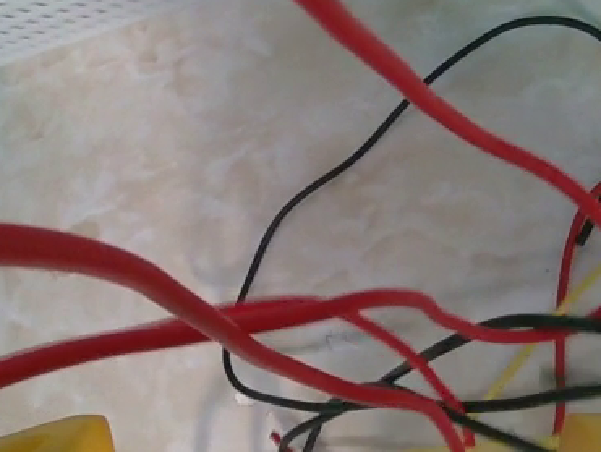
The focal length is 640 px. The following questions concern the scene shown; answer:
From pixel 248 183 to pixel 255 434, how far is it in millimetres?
112

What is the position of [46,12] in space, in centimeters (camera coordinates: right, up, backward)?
(-12.0, 10.1, -30.3)

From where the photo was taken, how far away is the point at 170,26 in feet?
1.113

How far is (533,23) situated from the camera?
25.0 cm

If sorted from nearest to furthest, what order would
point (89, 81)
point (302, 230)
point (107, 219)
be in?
point (302, 230)
point (107, 219)
point (89, 81)

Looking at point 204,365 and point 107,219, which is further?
point 107,219

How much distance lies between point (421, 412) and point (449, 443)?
15 mm

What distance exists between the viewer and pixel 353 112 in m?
0.280

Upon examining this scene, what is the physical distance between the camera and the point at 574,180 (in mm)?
233

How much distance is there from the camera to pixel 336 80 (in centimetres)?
28.8

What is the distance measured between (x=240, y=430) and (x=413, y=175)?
0.133 metres

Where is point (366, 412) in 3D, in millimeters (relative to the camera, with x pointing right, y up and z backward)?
(27, -74, -255)

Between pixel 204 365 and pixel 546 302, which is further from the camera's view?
pixel 204 365

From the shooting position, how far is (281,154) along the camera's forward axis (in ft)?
0.966

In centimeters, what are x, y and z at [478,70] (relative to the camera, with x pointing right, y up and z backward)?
(7.3, 6.4, -25.7)

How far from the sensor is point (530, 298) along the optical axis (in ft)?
0.767

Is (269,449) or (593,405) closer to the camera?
(593,405)

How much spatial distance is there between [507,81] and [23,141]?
27.5 centimetres

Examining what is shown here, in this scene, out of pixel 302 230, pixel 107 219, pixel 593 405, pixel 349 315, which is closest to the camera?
pixel 593 405

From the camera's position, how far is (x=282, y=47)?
0.304 meters

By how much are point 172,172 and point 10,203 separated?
4.55 inches

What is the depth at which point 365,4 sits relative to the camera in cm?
28.7

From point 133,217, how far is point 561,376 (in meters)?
0.214
